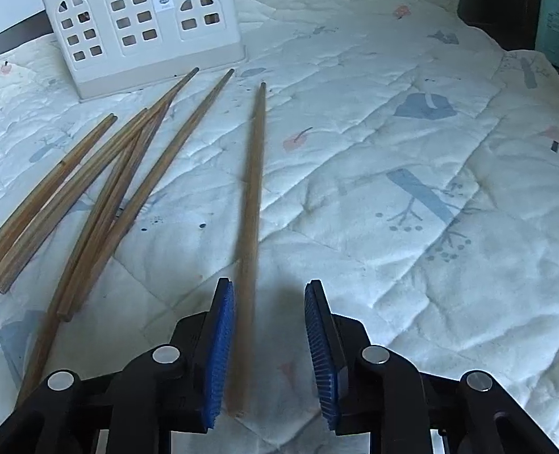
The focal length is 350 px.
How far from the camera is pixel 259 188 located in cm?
17.8

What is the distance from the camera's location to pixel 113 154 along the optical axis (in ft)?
0.748

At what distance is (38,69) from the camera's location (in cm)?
41.3

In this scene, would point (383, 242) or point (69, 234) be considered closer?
point (383, 242)

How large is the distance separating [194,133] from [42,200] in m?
0.121

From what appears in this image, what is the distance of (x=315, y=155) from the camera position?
19.6 centimetres

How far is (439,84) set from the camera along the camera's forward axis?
23.8 cm

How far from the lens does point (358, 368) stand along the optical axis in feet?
0.256

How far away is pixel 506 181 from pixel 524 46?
322mm

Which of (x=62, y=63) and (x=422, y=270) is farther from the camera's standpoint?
(x=62, y=63)

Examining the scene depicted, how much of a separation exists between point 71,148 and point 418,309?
0.911 feet

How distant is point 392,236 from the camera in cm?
15.0

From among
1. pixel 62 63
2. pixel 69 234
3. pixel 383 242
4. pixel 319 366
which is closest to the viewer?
pixel 319 366

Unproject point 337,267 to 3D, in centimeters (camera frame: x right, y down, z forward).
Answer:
(2.4, 1.7, 14.4)

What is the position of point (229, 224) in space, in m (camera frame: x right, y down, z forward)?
(-0.024, -0.001, 0.168)

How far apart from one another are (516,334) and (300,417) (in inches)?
3.39

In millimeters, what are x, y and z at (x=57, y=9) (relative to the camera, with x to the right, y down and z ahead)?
(-218, -209, 241)

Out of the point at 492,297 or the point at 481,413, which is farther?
the point at 492,297

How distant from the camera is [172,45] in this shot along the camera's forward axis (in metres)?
0.290

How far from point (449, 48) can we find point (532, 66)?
0.092 metres

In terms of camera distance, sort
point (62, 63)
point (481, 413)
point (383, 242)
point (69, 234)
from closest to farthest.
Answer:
point (481, 413), point (383, 242), point (69, 234), point (62, 63)

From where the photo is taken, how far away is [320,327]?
0.095 meters

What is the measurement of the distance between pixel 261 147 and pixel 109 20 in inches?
8.52
